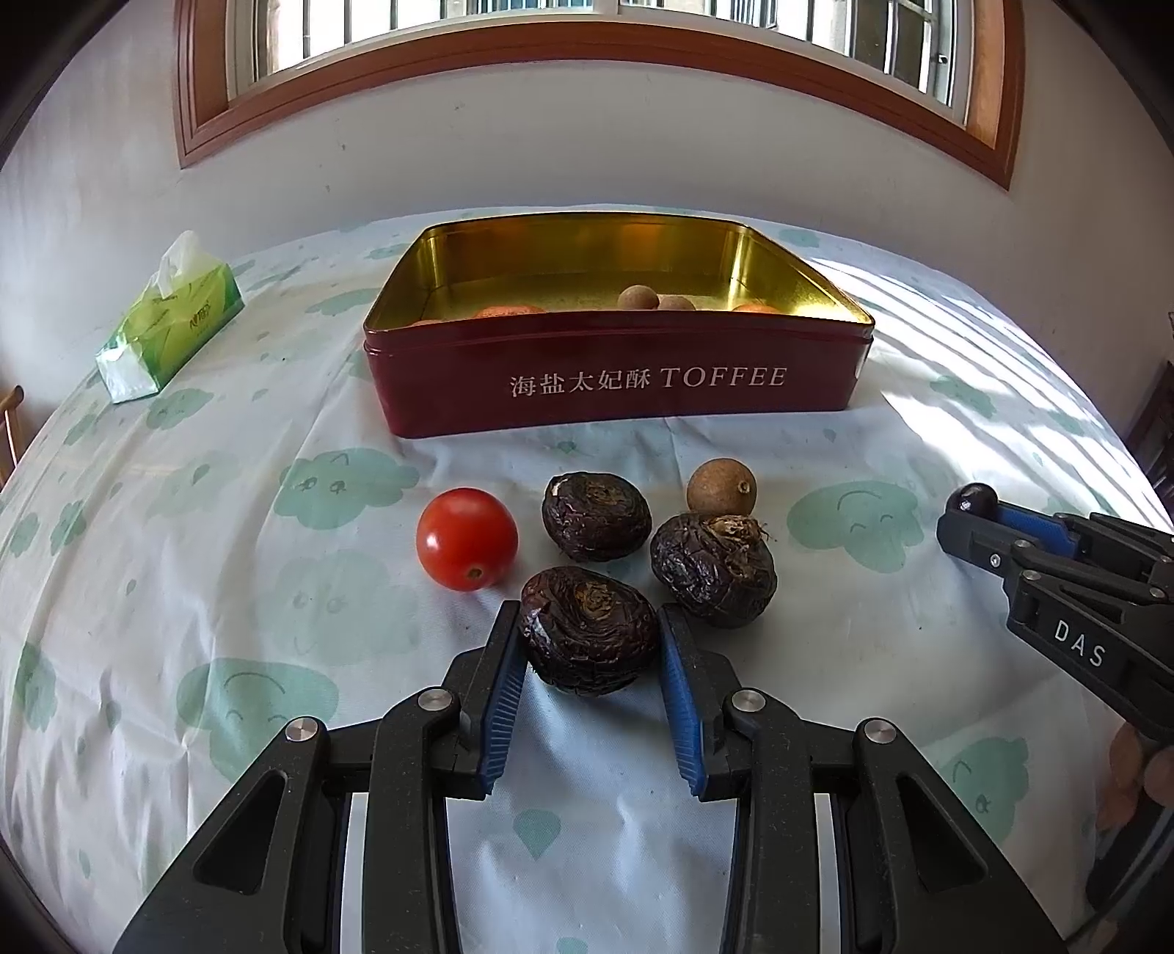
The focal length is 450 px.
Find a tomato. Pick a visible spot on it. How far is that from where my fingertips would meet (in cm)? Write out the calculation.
Where the fingertips would meet: at (589, 614), depth ≈ 13.1 cm
Tomato: at (467, 534), depth ≈ 12.2 cm
Forward = object depth - fingertip depth = 12.2 - 13.1 = -0.9 cm
Right of the fingertips ≈ -3.4 cm
Down from the fingertips ≈ -2.4 cm
Total distance = √(forward² + right² + down²) = √((-0.9)² + (-3.4)² + (-2.4)²) = 4.3 cm
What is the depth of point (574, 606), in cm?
10.5
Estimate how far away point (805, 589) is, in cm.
13.8
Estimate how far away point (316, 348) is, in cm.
24.2
